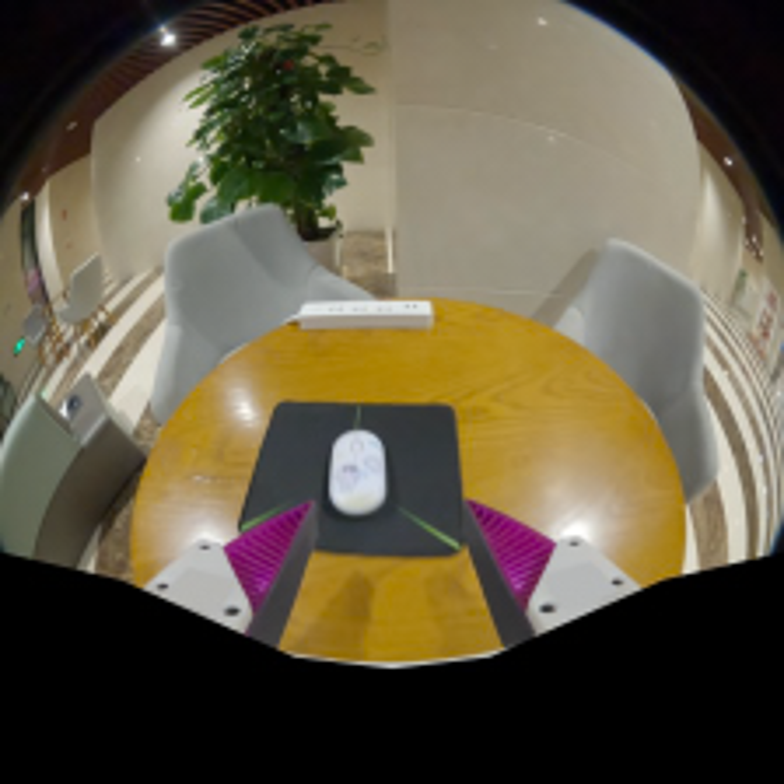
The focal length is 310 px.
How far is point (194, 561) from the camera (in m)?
0.078
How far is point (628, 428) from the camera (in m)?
0.367
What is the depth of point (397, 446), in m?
0.367
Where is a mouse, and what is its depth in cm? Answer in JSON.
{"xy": [358, 470], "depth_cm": 31.6}
